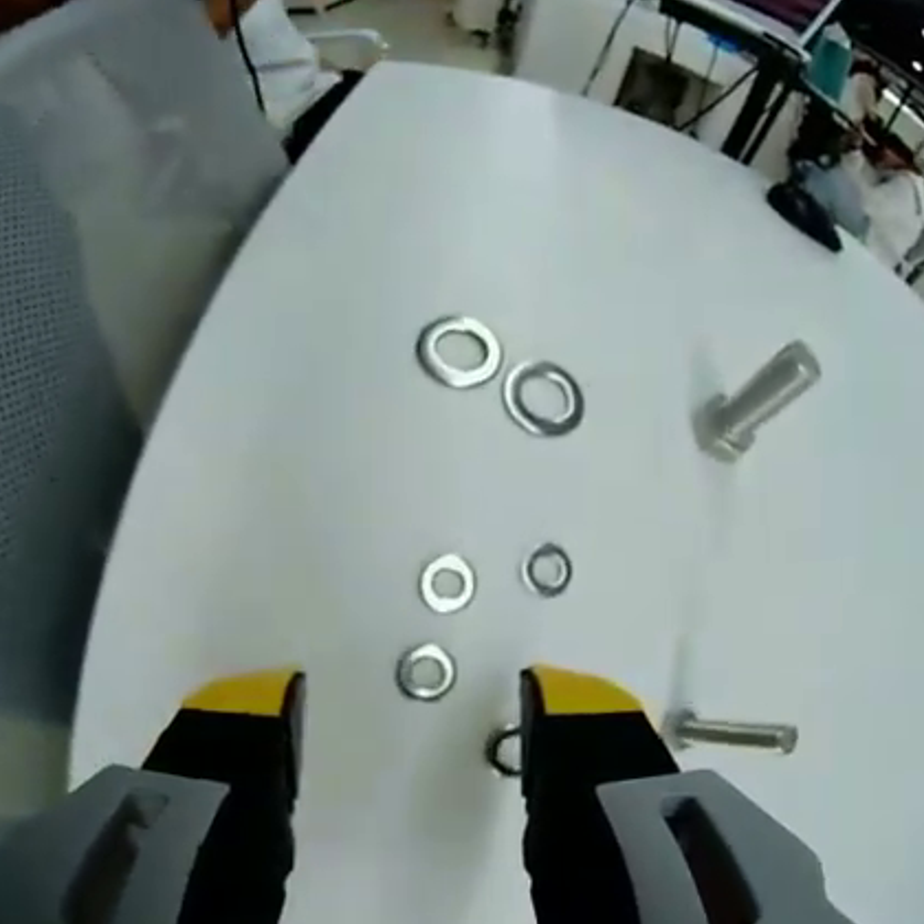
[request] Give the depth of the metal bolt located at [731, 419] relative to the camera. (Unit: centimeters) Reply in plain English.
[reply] From the lens, the metal bolt located at [731, 419] is about 16.3 cm away.
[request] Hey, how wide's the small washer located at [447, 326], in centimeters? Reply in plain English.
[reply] The small washer located at [447, 326] measures 3.5 cm across.
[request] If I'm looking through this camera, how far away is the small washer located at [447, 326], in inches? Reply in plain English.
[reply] From the viewpoint of this photo, the small washer located at [447, 326] is 7.6 in away.
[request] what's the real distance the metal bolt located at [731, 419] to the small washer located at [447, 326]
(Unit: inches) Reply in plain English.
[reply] As the crow flies, the metal bolt located at [731, 419] to the small washer located at [447, 326] is 5.2 in.
